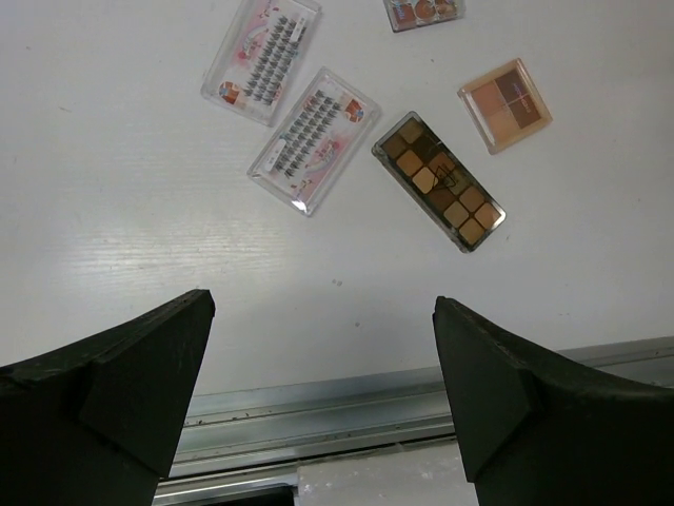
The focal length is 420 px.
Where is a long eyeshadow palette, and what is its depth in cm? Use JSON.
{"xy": [417, 158], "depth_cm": 37.1}
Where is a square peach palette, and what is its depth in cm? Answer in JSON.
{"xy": [509, 111], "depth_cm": 38.6}
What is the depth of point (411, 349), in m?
0.37
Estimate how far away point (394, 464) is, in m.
0.36
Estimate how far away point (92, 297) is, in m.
0.33
